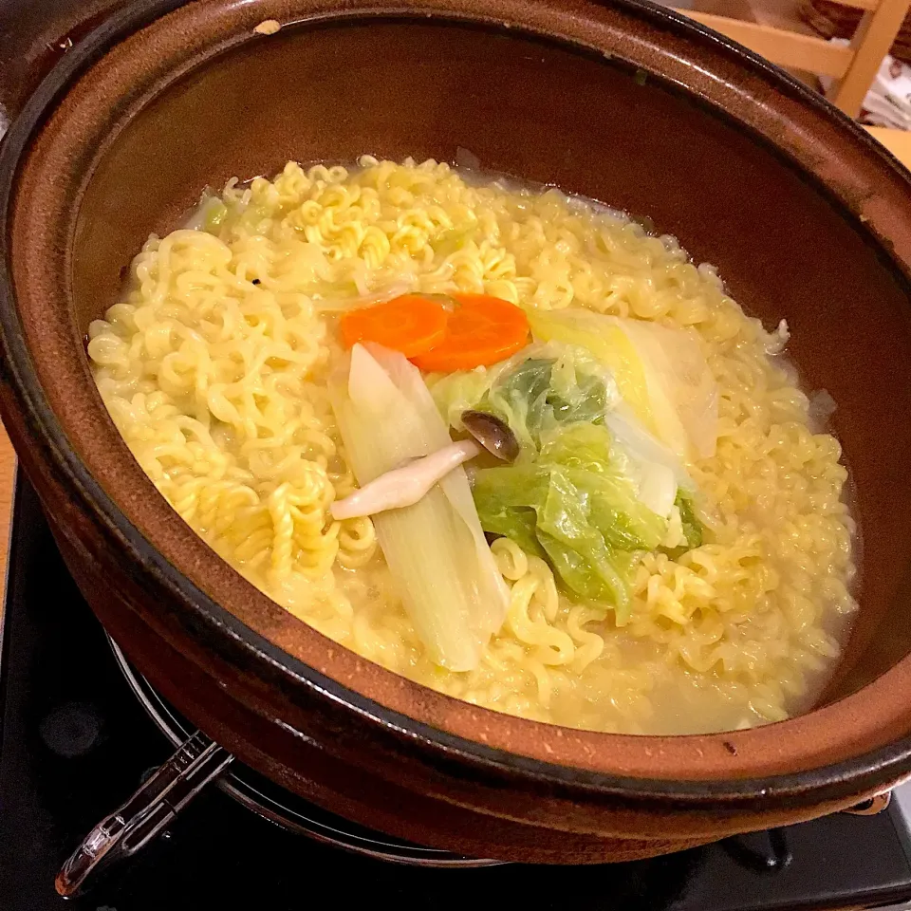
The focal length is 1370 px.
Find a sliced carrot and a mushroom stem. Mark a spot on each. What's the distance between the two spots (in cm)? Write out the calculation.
Sliced carrot: at (476, 335), depth ≈ 37.3 cm
Mushroom stem: at (404, 481), depth ≈ 32.9 cm
Difference across the image ≈ 4.3 cm
Depth difference = 37.3 - 32.9 = 4.4 cm
Distance = √(difference across the image² + depth difference²) = √(4.3² + 4.4²) = 6.2 cm
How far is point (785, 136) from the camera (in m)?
0.392
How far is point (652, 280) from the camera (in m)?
0.417
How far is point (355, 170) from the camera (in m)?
0.429
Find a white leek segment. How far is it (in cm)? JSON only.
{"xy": [429, 524], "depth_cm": 33.1}
